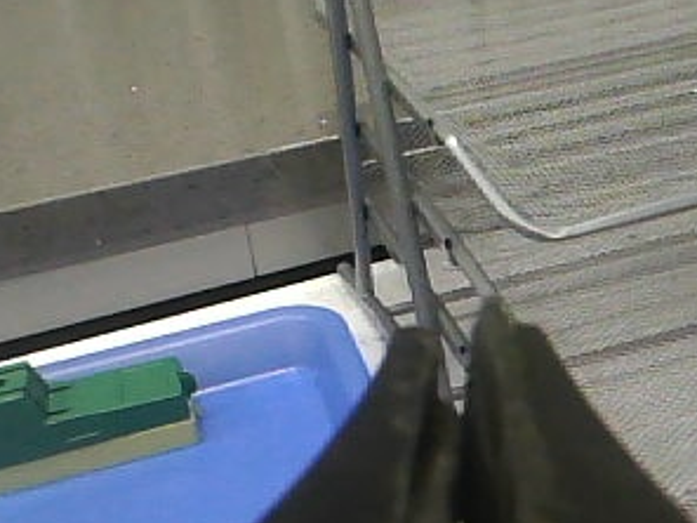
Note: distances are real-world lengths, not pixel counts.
A straight line from the point at x=208, y=425 to the point at x=599, y=321 would be 0.218m long.
Judging by eye, the point at x=552, y=488 is 0.085m from the camera.
Taking depth into account, the point at x=655, y=455 and the point at x=563, y=135 are 0.155m apart.
The picture puts the point at x=210, y=130 at a depth of 0.775m.
Looking at the point at x=229, y=420 and the point at x=563, y=135, the one further back is the point at x=229, y=420.
